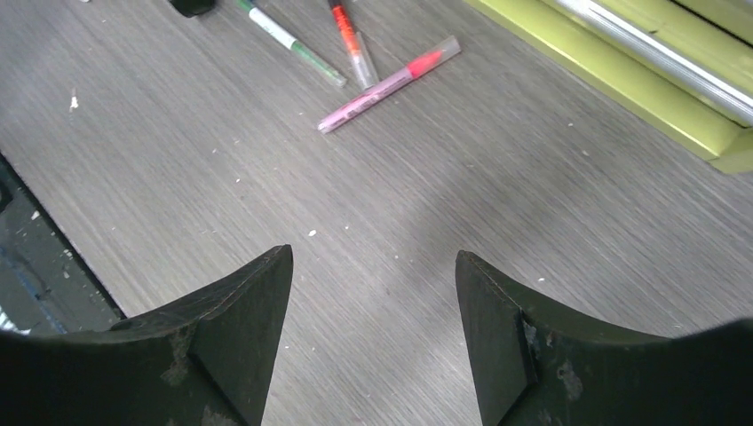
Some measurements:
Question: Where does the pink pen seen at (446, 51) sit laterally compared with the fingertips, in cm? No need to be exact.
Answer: It's 5 centimeters right.

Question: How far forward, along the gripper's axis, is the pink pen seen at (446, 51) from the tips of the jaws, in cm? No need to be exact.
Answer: Approximately 18 centimeters.

